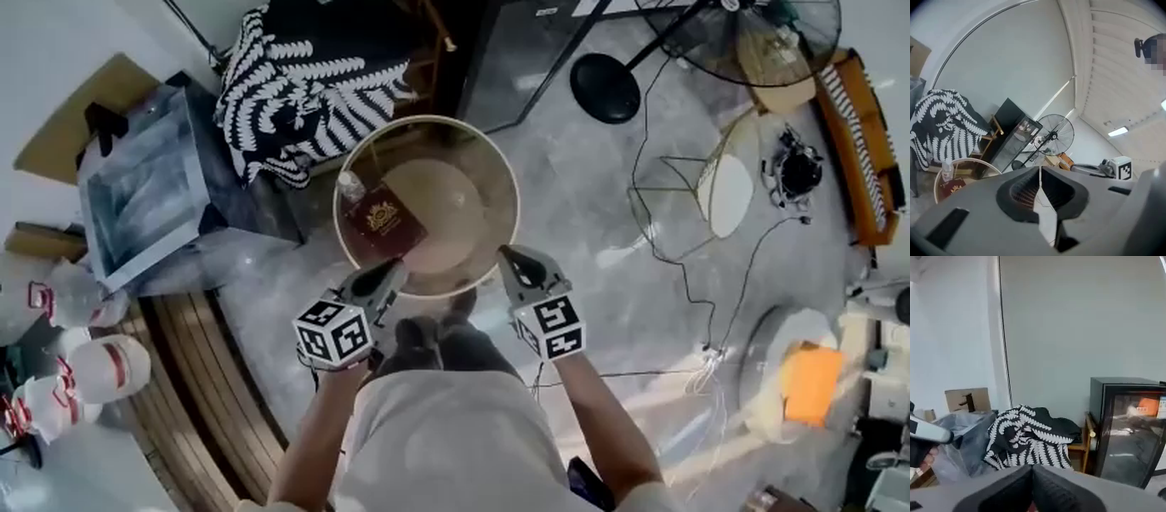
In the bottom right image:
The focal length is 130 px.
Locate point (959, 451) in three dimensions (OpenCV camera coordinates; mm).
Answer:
(-465, 382, 594)

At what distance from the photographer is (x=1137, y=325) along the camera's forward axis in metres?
0.98

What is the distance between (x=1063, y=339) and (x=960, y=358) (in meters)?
1.03

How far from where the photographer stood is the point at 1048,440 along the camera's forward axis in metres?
0.67

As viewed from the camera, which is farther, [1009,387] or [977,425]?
[1009,387]

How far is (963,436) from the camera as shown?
64.8 cm

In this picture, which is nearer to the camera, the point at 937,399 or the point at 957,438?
the point at 957,438

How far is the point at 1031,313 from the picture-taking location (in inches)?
46.45

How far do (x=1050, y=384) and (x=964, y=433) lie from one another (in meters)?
0.86

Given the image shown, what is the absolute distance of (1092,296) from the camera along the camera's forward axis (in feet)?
3.40

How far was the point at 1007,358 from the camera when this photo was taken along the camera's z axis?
129.5 centimetres

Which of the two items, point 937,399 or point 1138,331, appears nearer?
point 1138,331

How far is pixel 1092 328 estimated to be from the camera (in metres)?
1.08

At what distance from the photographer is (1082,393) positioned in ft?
3.85

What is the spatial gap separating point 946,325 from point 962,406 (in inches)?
36.30

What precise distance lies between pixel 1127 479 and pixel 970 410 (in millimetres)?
1350

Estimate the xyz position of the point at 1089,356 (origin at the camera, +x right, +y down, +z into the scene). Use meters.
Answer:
(0.465, -0.254, 1.125)

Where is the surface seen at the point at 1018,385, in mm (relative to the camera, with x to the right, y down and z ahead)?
(-204, 19, 1313)

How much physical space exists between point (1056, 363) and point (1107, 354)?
474mm

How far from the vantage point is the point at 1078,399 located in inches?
46.81

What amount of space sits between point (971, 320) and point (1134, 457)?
64.25 inches
